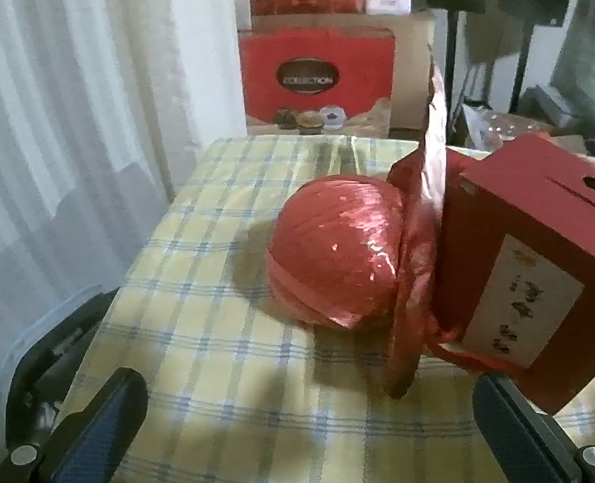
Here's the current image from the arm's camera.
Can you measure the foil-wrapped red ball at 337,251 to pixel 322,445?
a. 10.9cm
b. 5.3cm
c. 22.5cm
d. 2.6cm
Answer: a
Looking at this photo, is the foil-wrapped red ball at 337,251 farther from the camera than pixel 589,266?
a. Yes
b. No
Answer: a
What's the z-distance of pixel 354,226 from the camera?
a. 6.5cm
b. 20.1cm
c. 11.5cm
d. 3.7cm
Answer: b
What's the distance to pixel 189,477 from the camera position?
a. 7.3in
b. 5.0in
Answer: a
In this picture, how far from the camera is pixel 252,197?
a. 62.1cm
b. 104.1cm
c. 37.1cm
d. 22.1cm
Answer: c
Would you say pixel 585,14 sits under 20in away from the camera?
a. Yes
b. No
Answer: b
